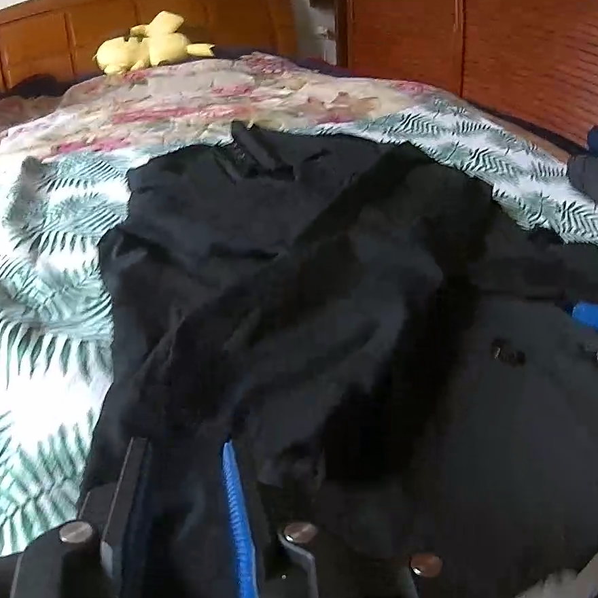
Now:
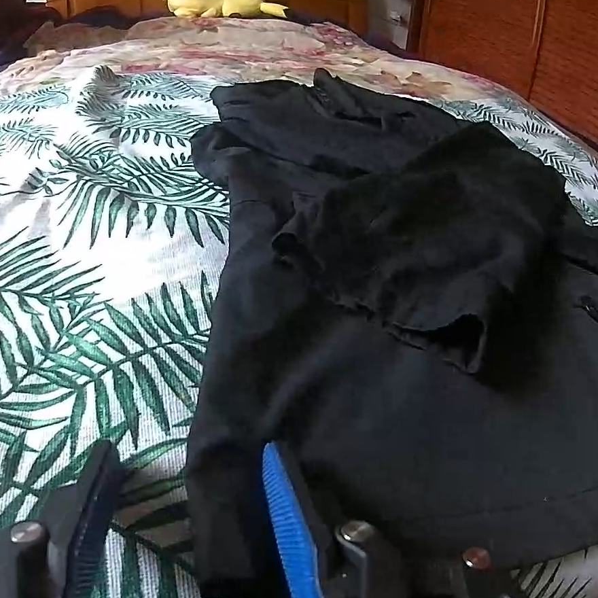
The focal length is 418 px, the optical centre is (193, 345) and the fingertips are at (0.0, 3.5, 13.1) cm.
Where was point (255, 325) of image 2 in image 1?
[121, 464]
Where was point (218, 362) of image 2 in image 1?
[87, 506]
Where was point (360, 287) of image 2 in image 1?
[210, 419]
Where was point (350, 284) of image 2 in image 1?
[200, 419]
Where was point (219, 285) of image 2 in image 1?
[97, 425]
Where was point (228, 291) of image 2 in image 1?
[101, 433]
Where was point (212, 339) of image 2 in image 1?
[86, 481]
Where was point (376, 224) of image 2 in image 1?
[231, 343]
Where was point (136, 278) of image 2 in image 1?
[40, 420]
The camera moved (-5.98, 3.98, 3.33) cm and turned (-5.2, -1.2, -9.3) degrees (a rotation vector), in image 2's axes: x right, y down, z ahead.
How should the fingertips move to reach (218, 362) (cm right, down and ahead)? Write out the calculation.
Same point in image 1: (87, 506)
Lens distortion: too large to triangulate
Estimated depth ≈ 14.3 cm
Right of the camera = (x - centre x) * depth / focal length = (218 - 193) * 14.3 / 418 = 0.9 cm
Down from the camera = (y - centre y) * depth / focal length = (362 - 345) * 14.3 / 418 = 0.6 cm
From the fingertips = (right, down, depth) - fingertips = (0.9, 0.6, 14.3) - (0.0, 3.5, 13.1) = (0.9, -2.9, 1.2) cm
If I closed now, would that point be between the fingertips? no
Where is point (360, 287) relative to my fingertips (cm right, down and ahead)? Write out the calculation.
Same point in image 1: (210, 419)
Lens distortion: small
Without the rotation = (210, 419) rotated by (5.2, 1.2, 9.3) degrees = (209, 383)
Parallax in x = 209 - 360 = -151 px
Pixels from centre = 209 - 193 = 16 px
Depth = (focal length * move right - pixels from centre * move ahead) / parallax = (418 * (-5.98) - 16 * 3.33) / (-151) = (-2499.64 - 53.28) / (-151) = -2552.92 / (-151) = 16.9 cm
Right of the camera ≈ 7.2 cm
Down from the camera ≈ -2.5 cm
From the fingertips = (right, down, depth) - fingertips = (7.2, -2.5, 16.9) - (0.0, 3.5, 13.1) = (7.2, -6.0, 3.8) cm
If I closed now, would that point be between the fingertips? no
